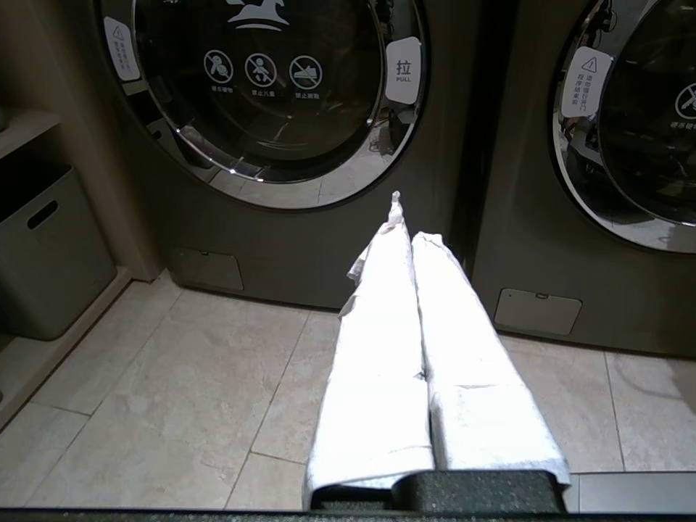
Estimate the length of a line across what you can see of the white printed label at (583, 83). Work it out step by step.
Physical size ~ 5.5 cm
Opposite edges: (565, 78), (601, 89)
Size in the image = sqrt((601 - 565)**2 + (89 - 78)**2) = 38 px
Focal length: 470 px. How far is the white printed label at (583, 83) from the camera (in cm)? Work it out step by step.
Distance from the camera = focal length * physical size / size in the image = 470 * 5.5 / 38 = 68.0 cm
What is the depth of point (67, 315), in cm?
103.4
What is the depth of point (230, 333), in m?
1.093
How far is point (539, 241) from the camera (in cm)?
88.4
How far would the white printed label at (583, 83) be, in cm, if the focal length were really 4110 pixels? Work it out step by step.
Distance from the camera = focal length * physical size / size in the image = 4110 * 5.5 / 38 = 594.9 cm
